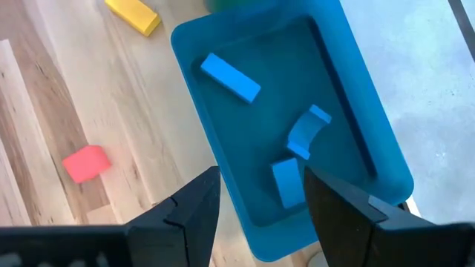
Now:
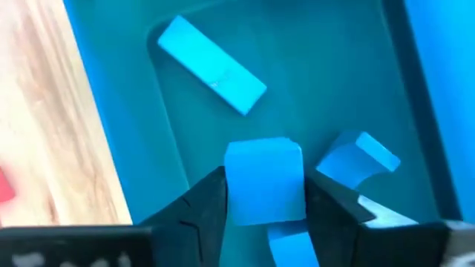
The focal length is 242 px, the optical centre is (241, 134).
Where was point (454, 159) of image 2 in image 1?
[358, 116]
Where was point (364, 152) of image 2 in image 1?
[314, 114]
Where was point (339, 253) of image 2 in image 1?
on the gripper
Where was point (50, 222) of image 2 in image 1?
[134, 179]
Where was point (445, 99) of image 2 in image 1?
[349, 86]
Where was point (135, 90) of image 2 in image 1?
[194, 92]
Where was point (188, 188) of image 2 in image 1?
[220, 148]
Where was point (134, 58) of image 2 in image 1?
[189, 75]
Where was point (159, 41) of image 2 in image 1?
[201, 67]
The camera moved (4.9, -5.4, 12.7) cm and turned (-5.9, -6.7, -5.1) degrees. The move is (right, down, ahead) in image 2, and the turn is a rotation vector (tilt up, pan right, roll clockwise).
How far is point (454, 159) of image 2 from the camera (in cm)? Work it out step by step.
In image 1: (358, 116)
Lens distortion: small
With the camera's turn undone = (358, 116) rotated by (5.9, 6.7, 5.1) degrees = (399, 101)
Shift in y = 101 - 159 = -58 px
Pixels from centre = 101 - 134 = -33 px
Depth = (focal length × move down - pixels from centre × move ahead) / shift = (242 × (-5.4) - (-33) × 12.7) / (-58) = (-1306.8 - (-419.1)) / (-58) = -887.7 / (-58) = 15.3 cm
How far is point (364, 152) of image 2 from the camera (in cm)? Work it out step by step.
In image 1: (314, 114)
Lens distortion: small
With the camera's turn undone = (314, 114) rotated by (5.9, 6.7, 5.1) degrees = (350, 95)
Shift in y = 95 - 152 = -57 px
Pixels from centre = 95 - 134 = -39 px
Depth = (focal length × move down - pixels from centre × move ahead) / shift = (242 × (-5.4) - (-39) × 12.7) / (-57) = (-1306.8 - (-495.3)) / (-57) = -811.5 / (-57) = 14.2 cm
